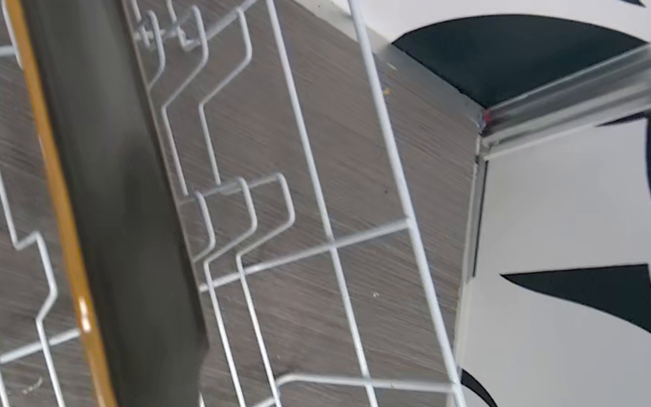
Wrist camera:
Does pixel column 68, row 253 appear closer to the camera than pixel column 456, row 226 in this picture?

Yes.

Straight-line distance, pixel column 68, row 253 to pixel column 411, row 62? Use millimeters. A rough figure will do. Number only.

472

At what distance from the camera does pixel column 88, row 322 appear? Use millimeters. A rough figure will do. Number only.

62

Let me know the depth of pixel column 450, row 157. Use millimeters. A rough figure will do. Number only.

488

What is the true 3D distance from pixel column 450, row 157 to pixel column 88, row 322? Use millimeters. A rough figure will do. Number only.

450

